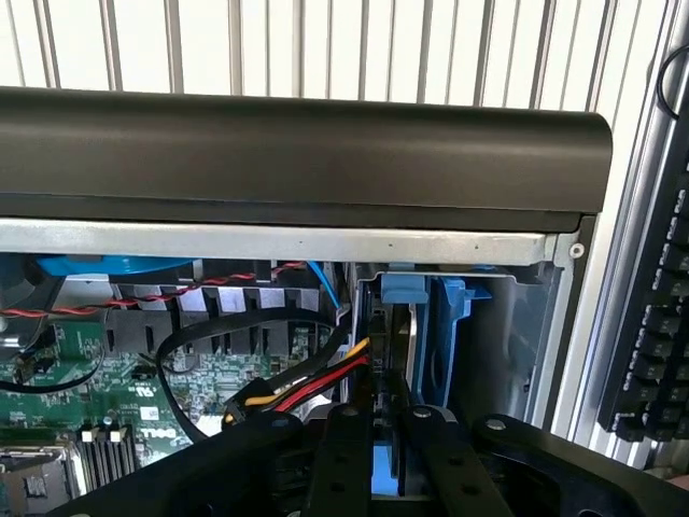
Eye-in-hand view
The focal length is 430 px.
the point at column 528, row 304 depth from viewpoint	0.172 metres
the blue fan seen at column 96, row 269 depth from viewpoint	0.144 metres
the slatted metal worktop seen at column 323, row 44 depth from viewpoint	0.273 metres
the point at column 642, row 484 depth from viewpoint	0.076 metres
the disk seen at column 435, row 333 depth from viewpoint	0.210 metres
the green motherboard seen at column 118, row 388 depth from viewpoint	0.315 metres
